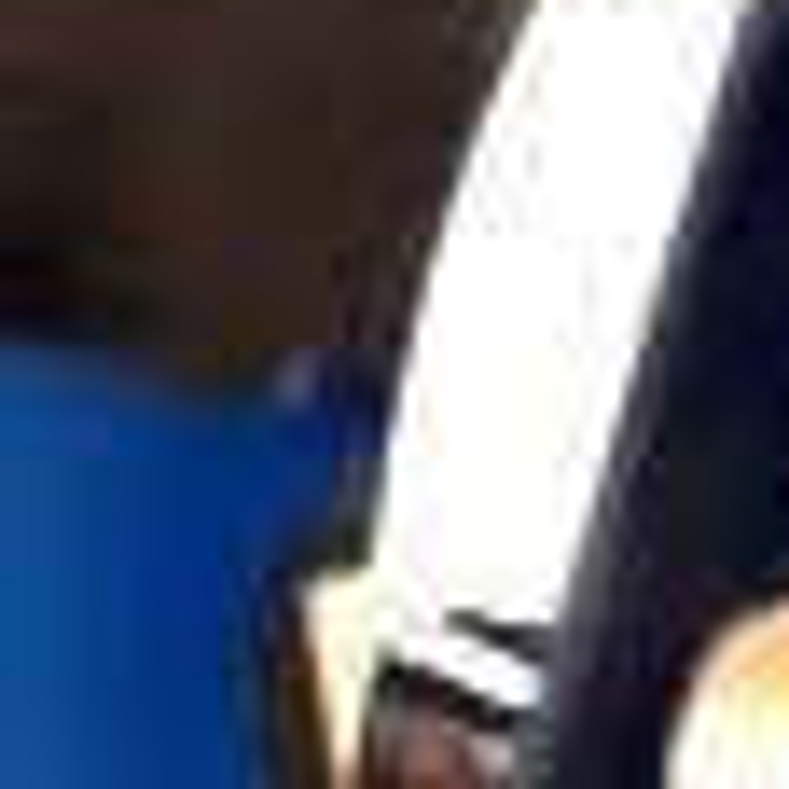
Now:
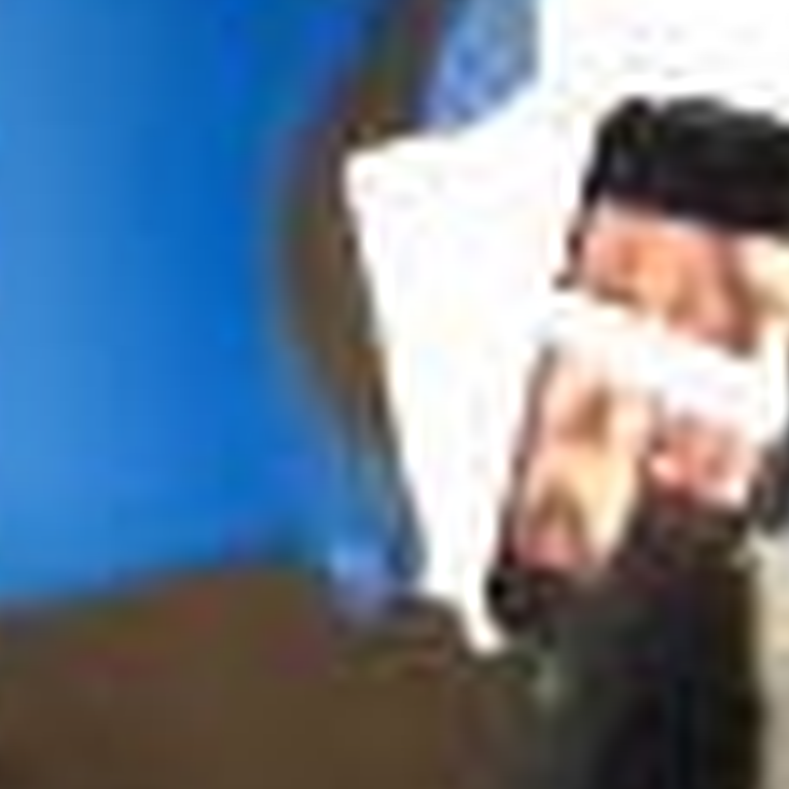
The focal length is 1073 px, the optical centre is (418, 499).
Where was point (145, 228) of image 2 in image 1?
[124, 637]
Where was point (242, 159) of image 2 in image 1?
[210, 593]
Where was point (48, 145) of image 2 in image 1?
[46, 558]
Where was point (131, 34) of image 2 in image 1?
[125, 466]
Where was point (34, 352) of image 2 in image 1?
[20, 739]
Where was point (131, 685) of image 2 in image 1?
out of view
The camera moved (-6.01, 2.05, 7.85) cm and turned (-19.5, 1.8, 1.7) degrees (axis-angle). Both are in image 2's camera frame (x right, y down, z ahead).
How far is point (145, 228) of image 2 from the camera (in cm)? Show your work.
In image 1: (124, 637)
Lens distortion: too large to triangulate
Depth ≈ 61.5 cm
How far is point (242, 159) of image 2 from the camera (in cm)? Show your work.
In image 1: (210, 593)
Lens distortion: too large to triangulate
Depth ≈ 62.5 cm
